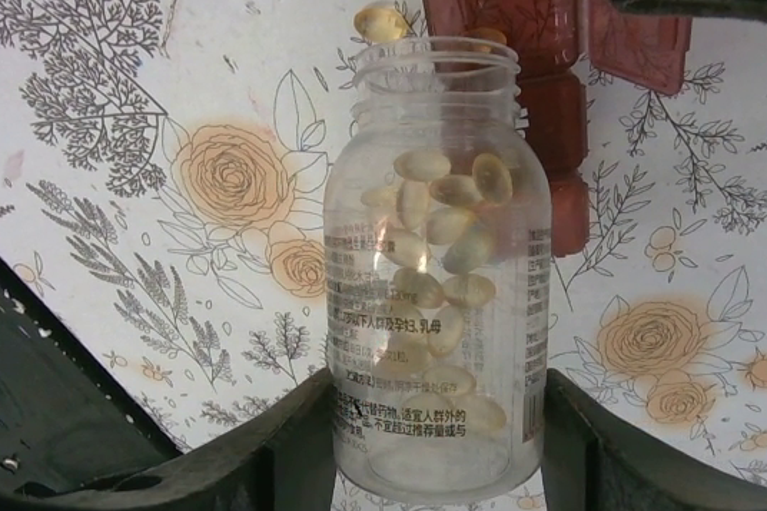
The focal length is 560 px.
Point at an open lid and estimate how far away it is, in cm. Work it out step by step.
Pixel: (637, 42)
Endpoints: (586, 25), (684, 58)
Size in pixels = sqrt((684 - 586)^2 + (58 - 25)^2) = 103 px
Physical size ≈ 2.4 cm
Distance = focal length * physical size / size in pixels = 560 * 2.4 / 103 = 13.0 cm
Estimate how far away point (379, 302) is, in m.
0.11
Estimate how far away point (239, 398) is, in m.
0.26
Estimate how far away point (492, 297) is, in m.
0.11
